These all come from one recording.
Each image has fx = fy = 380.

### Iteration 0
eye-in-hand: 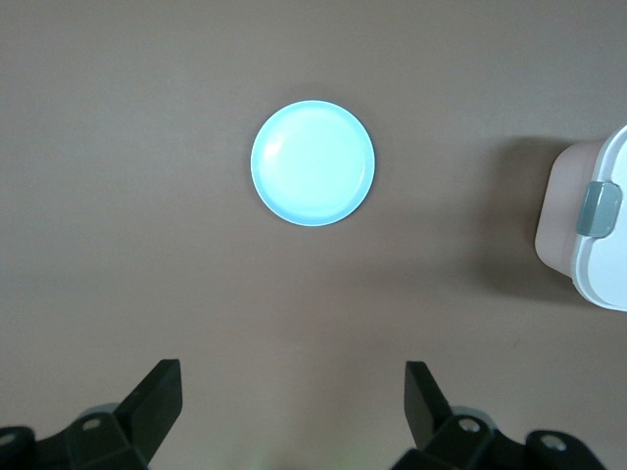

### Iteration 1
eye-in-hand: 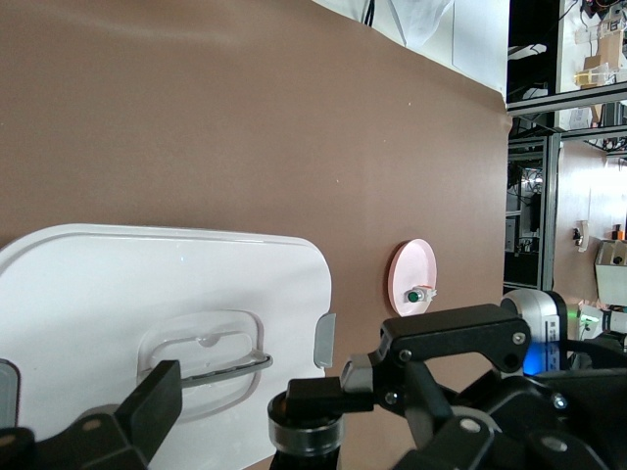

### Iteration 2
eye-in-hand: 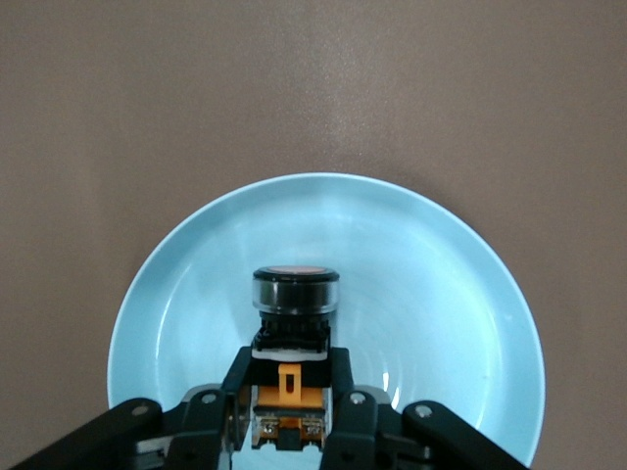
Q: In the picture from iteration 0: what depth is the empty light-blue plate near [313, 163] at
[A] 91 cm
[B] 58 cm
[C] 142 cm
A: B
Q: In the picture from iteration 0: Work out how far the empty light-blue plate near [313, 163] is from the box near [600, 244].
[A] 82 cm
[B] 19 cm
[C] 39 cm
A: C
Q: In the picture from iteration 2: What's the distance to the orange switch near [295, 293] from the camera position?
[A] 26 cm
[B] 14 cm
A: B
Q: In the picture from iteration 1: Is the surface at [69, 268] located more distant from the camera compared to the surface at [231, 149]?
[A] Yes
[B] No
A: B
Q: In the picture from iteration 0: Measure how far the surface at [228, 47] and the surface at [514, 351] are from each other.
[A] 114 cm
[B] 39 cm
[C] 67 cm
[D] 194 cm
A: C
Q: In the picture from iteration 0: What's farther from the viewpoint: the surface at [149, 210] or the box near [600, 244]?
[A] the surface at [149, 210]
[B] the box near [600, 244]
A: A
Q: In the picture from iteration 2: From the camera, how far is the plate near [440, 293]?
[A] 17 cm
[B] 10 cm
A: A
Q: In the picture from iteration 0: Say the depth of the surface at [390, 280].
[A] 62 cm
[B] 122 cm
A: A
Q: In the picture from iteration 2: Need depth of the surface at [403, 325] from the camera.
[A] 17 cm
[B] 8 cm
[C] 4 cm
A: A
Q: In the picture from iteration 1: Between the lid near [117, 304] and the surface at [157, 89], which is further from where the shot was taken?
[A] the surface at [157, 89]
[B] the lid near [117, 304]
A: A
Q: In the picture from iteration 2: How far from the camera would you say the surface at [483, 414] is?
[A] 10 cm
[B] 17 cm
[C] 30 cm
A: B
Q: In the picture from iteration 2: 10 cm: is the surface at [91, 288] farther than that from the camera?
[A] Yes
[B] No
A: A
